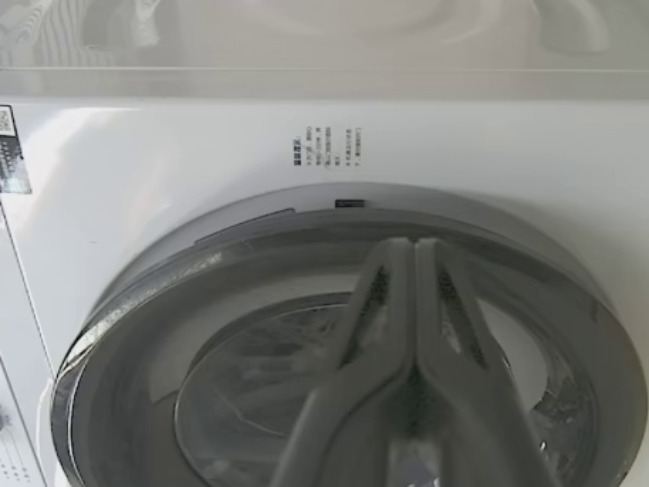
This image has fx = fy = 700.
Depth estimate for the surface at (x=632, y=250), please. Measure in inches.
18.9 in
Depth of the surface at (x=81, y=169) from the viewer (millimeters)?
472 mm
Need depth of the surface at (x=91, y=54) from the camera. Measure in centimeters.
47.7 cm
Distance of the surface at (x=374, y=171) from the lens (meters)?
0.450 m
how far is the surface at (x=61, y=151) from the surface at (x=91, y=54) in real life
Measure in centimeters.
7.1 cm
